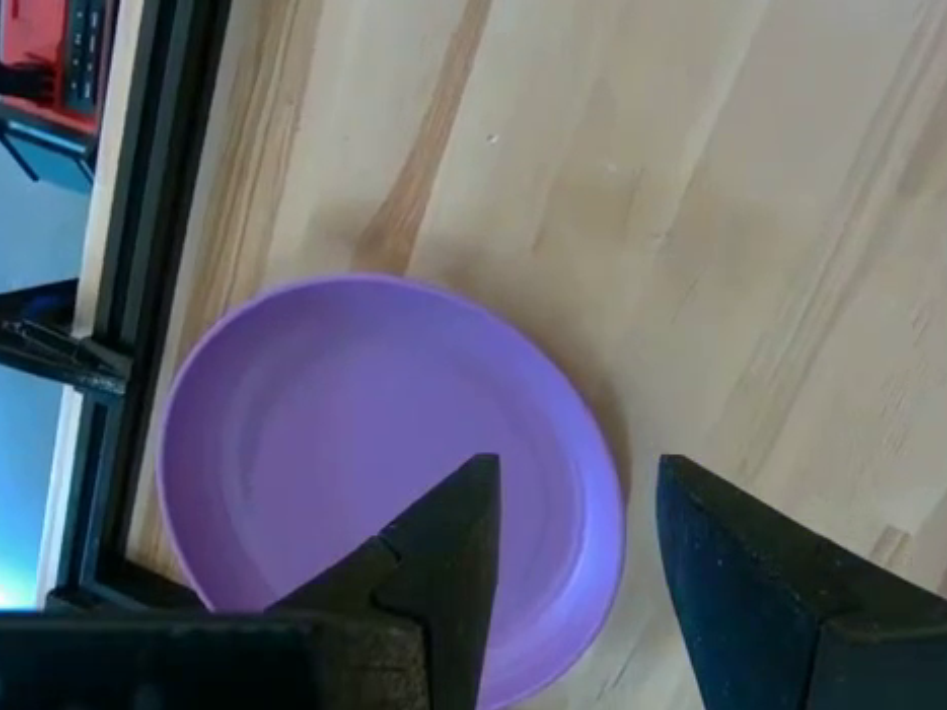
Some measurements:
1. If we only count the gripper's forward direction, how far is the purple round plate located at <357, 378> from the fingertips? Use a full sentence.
Counting only the direction the gripper points, the purple round plate located at <357, 378> is ahead of the jaw tips by 16.0 cm.
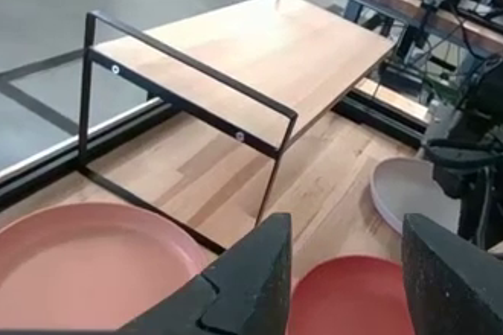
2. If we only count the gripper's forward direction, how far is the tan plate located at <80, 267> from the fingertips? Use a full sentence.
Counting only the direction the gripper points, the tan plate located at <80, 267> is ahead of the jaw tips by 26.3 cm.
